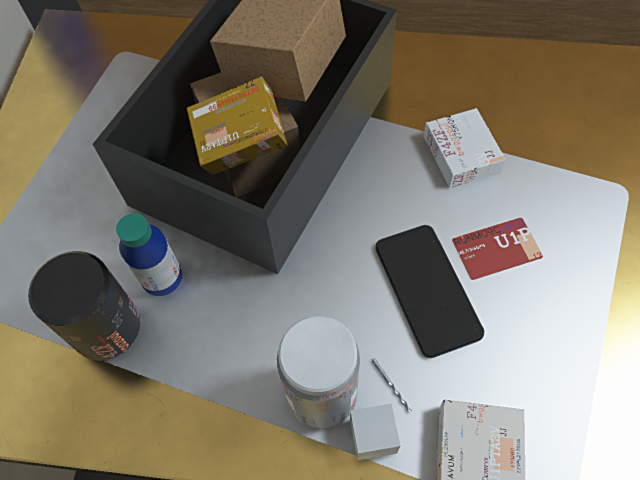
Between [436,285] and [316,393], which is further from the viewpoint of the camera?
[436,285]

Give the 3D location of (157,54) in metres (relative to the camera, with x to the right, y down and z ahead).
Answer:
(-0.217, -0.248, 0.864)

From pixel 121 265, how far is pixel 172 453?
0.707 ft

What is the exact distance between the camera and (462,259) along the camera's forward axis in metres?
0.71

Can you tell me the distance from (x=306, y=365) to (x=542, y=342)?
0.905 ft

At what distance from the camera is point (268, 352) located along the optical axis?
66.4 cm

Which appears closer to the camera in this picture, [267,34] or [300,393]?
[300,393]

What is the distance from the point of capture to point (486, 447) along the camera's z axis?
58.7cm

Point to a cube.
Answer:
[374,431]

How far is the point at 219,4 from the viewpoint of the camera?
74.4 cm

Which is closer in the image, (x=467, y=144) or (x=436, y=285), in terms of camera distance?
(x=436, y=285)

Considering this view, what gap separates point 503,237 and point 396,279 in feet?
0.44

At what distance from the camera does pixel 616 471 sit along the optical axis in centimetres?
60.2

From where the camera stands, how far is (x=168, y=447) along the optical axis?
0.62 metres

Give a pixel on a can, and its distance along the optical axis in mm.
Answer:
(84, 305), 575 mm

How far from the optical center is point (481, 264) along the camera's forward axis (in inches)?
27.66

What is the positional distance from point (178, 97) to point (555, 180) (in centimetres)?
44.7

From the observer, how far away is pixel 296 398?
541 mm

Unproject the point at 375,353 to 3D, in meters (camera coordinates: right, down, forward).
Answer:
(0.057, 0.116, 0.660)
